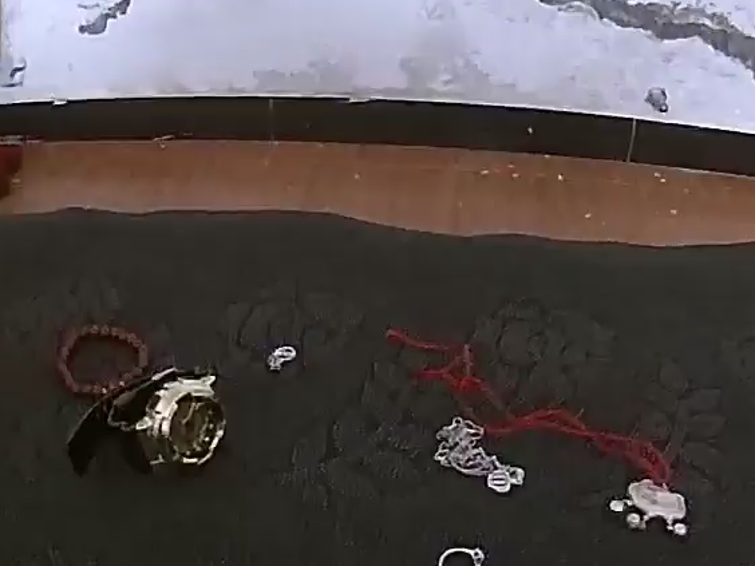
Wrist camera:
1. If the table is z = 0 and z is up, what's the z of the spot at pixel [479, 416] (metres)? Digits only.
0.000
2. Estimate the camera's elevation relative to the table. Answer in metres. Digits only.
0.318
